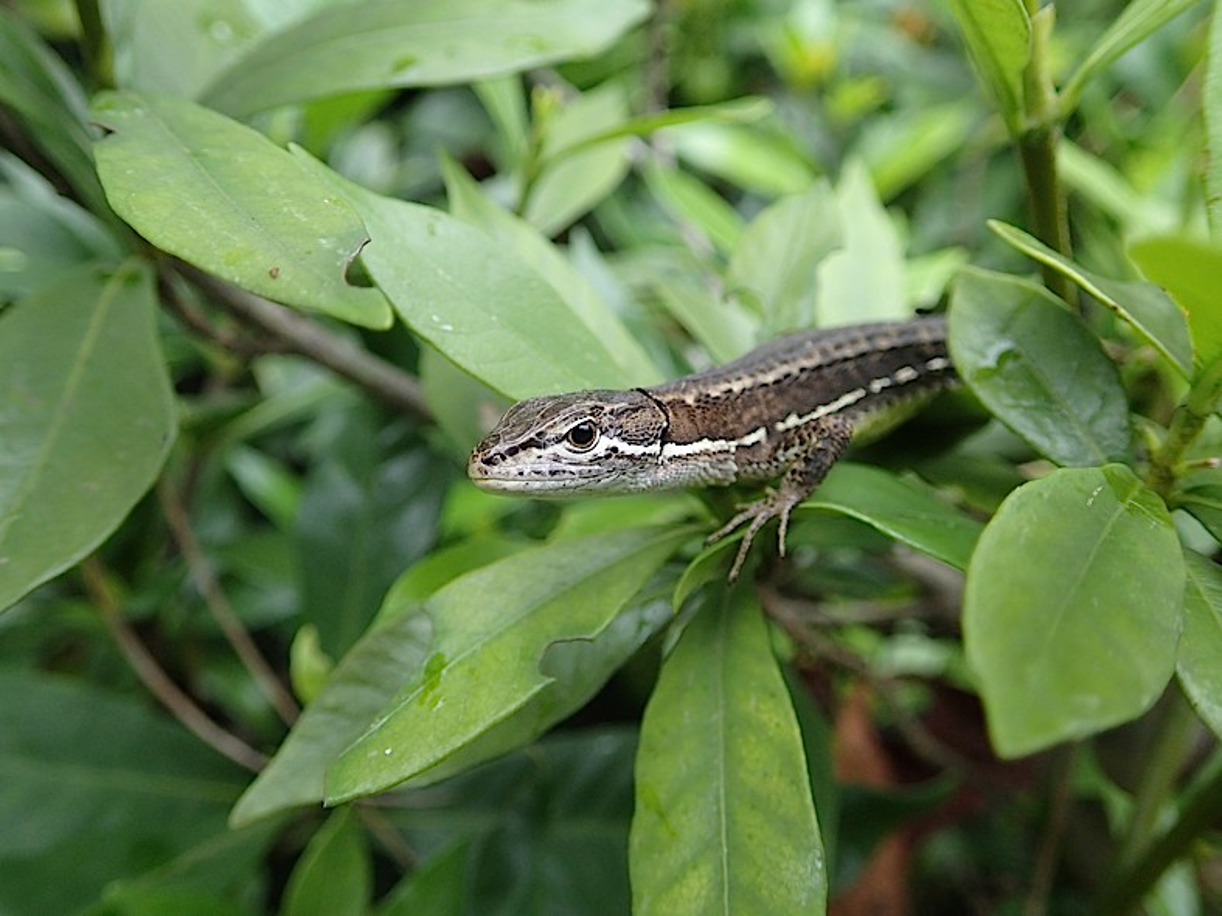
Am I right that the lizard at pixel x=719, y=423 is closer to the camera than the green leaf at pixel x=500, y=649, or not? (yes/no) no
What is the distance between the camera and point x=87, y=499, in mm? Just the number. 113
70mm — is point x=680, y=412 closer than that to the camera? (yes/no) no
